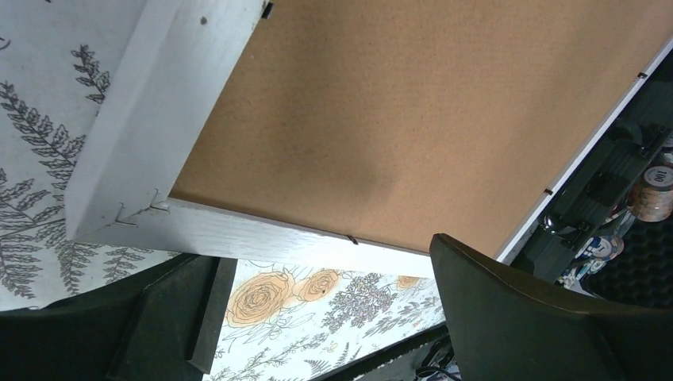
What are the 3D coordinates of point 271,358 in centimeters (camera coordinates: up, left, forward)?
(-11.1, 4.5, 22.9)

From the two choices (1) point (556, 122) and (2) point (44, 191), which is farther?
(1) point (556, 122)

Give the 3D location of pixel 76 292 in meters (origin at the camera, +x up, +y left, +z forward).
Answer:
(-0.036, 0.096, 0.124)

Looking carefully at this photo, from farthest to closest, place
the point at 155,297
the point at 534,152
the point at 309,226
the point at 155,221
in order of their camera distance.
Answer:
1. the point at 534,152
2. the point at 309,226
3. the point at 155,221
4. the point at 155,297

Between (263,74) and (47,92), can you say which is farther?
(263,74)

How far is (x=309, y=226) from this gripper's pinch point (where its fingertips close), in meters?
0.020

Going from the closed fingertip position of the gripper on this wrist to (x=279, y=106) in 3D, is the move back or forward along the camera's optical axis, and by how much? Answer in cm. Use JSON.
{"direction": "back", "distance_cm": 2.4}

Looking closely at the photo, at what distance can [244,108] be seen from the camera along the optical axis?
11.8 cm

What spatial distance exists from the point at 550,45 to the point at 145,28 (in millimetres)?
211

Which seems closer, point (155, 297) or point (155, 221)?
point (155, 297)

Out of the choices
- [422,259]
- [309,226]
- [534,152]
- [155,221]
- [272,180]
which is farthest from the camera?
[534,152]

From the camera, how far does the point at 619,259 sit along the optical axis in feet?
1.822

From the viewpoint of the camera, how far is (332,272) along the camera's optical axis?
0.216 metres

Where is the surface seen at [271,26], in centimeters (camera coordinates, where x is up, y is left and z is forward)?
(5.4, 2.1, 10.8)

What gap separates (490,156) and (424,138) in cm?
7.9

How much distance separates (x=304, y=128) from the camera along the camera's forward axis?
13.5 cm

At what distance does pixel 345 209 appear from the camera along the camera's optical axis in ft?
0.577

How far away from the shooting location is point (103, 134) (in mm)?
96

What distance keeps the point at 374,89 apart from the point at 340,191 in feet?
0.165

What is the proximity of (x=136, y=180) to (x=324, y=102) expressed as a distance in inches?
2.84

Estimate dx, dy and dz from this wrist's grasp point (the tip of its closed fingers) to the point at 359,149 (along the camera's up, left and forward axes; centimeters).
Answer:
(3.9, -1.2, 0.9)

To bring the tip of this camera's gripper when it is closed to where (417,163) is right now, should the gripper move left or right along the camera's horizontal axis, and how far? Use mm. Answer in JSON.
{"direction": "right", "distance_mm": 46}

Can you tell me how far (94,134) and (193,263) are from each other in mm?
47

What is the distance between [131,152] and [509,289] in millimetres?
110

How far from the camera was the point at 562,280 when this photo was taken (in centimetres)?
49.2

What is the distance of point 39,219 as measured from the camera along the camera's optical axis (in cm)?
10.4

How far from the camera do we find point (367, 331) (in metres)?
0.299
